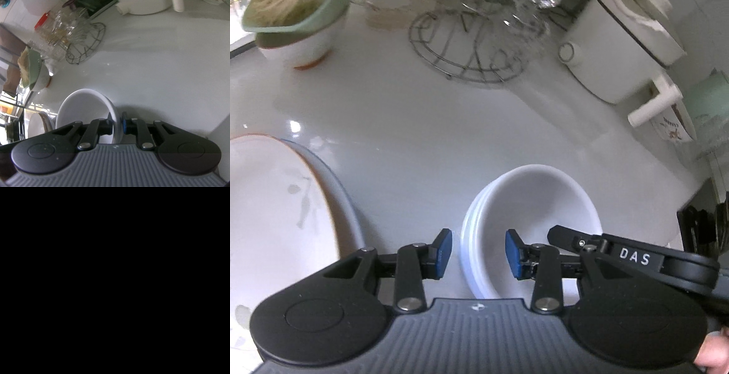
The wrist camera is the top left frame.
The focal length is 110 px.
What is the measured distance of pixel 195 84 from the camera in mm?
135

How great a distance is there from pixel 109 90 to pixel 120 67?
53 millimetres

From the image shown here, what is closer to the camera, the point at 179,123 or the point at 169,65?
the point at 179,123

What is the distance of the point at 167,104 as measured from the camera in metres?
0.152

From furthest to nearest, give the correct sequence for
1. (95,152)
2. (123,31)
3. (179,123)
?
(123,31), (179,123), (95,152)

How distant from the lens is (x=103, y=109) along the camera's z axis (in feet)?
0.552

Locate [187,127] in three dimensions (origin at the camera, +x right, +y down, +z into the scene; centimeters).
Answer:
(10.9, 5.4, 12.7)

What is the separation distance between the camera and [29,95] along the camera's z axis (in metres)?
0.448

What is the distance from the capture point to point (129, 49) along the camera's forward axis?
21.5 cm

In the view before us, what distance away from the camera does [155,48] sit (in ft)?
0.610

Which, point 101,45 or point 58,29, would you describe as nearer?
point 58,29

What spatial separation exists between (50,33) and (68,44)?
91mm

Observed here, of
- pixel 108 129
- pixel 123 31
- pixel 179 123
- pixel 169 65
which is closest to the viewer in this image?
pixel 108 129

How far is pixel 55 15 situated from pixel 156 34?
1.231 ft

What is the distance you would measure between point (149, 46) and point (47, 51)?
35.3cm

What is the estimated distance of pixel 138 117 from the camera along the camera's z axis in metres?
0.169

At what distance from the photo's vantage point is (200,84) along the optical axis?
0.130 m

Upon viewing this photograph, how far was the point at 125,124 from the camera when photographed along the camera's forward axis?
9.7cm

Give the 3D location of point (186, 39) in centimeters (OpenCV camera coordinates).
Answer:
(14.4, -10.6, 15.7)

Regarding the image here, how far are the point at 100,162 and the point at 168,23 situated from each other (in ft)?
0.907

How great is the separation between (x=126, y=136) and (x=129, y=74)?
113mm

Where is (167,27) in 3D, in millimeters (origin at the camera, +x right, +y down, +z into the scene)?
(119, -148, 183)
